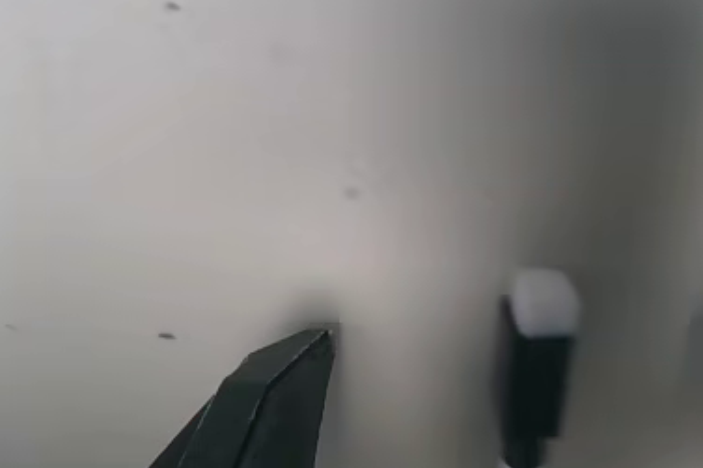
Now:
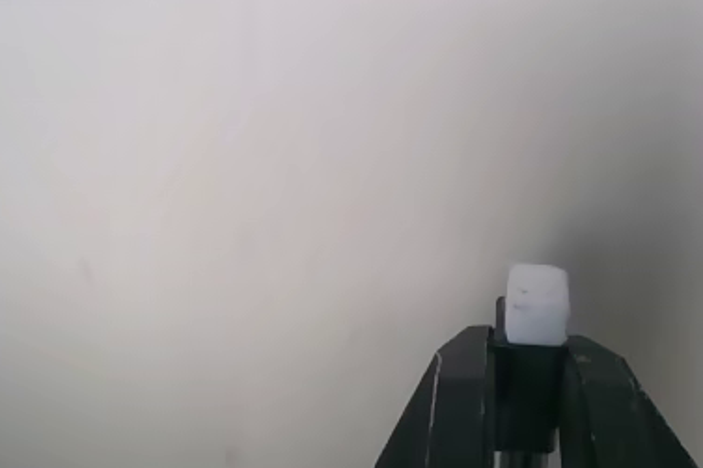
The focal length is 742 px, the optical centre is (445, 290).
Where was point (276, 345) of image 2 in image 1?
[245, 198]
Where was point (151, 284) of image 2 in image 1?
[42, 96]
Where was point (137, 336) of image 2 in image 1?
[27, 180]
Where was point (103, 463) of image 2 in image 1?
out of view
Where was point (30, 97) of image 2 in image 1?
out of view
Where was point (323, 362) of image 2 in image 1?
[315, 225]
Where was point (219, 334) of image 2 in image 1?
[155, 180]
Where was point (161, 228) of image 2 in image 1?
[48, 0]
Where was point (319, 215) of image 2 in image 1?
out of view
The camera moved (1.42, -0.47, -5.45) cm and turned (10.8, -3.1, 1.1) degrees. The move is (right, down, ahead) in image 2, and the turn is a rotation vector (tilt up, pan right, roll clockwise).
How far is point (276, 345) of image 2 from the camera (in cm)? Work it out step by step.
Same point in image 1: (245, 198)
Lens distortion: small
With the camera's turn undone = (245, 198) rotated by (-10.8, 3.1, -1.1) degrees = (288, 342)
Disparity in x = 288 − 276 = 12 px
Pixels from centre = 288 − 445 = -157 px
Depth = (focal length × move right − pixels from centre × move ahead) ÷ disparity = (742 × 1.42 − (-157) × (-5.45)) ÷ 12 = (1053.64 − 855.65) ÷ 12 = 197.99 ÷ 12 = 16.5 cm
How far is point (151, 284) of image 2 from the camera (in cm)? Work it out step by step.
Same point in image 1: (42, 96)
Lens distortion: small
With the camera's turn undone = (42, 96) rotated by (-10.8, 3.1, -1.1) degrees = (101, 250)
Disparity in x = 101 − 151 = -50 px
Pixels from centre = 101 − 445 = -344 px
Depth = (focal length × move right − pixels from centre × move ahead) ÷ disparity = (742 × 1.42 − (-344) × (-5.45)) ÷ (-50) = (1053.64 − 1874.8) ÷ (-50) = -821.16 ÷ (-50) = 16.4 cm
